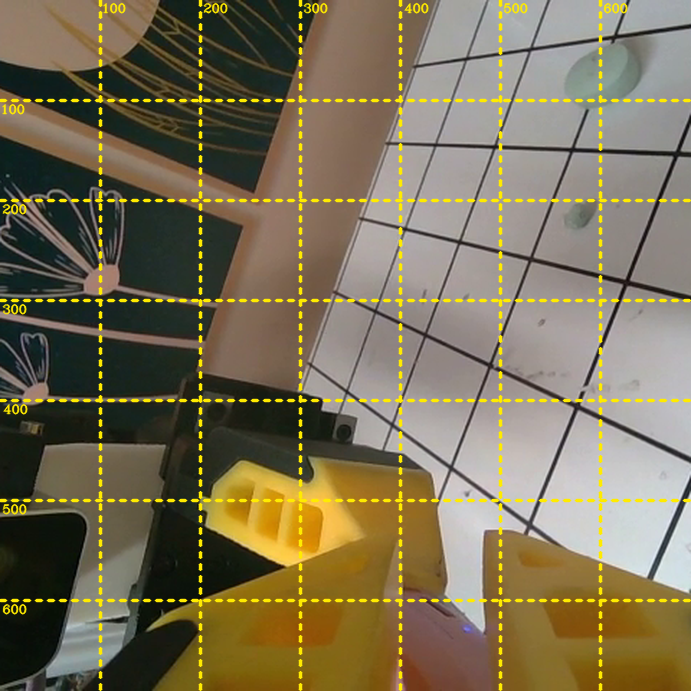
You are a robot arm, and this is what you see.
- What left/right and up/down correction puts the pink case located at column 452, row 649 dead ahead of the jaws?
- Right by 0.2 cm / down by 1.4 cm.
